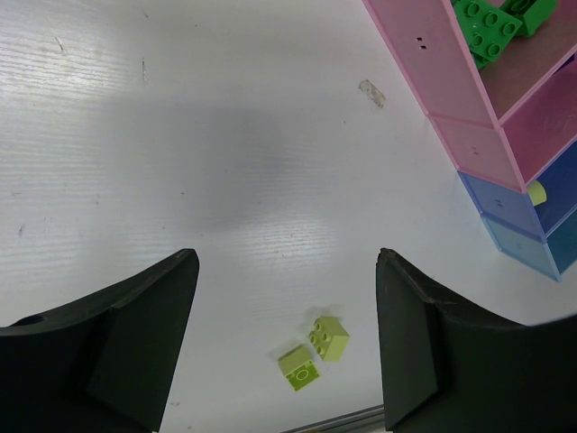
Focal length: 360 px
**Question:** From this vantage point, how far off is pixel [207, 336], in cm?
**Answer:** Pixel [207, 336] sits about 32.1 cm away.

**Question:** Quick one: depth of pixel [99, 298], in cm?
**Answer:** Estimated at 9.6 cm.

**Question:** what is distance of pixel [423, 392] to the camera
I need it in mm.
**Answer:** The depth is 81 mm.

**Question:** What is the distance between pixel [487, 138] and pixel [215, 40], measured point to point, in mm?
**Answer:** I get 214 mm.

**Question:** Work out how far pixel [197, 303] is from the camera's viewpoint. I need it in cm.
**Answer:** It's about 30.4 cm away.

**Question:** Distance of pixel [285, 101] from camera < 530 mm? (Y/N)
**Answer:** Y

